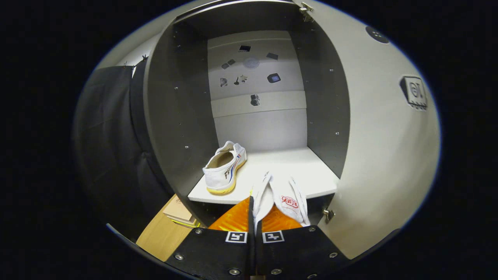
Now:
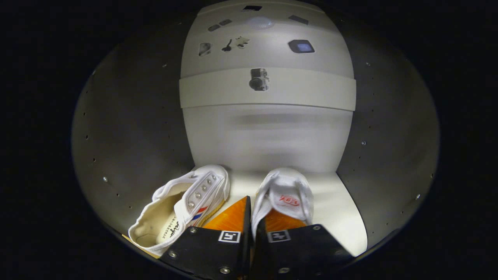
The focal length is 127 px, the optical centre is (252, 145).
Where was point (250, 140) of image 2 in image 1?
[254, 131]
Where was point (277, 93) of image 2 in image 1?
[264, 106]
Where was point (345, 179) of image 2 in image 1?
[312, 146]
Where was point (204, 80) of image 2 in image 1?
[226, 101]
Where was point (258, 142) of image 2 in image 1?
[258, 131]
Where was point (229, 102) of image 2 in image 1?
[242, 112]
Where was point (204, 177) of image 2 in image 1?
[236, 146]
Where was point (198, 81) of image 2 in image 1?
[223, 102]
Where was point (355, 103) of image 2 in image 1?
[305, 103]
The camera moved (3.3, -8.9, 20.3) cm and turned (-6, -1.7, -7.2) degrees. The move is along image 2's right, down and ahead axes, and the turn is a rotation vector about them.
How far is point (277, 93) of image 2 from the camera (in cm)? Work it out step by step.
Match in image 1: (264, 106)
Lens distortion: too large to triangulate
Estimated depth: about 18.4 cm
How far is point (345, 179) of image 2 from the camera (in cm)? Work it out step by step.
Match in image 1: (312, 146)
Lens distortion: too large to triangulate
Estimated depth: about 19.5 cm
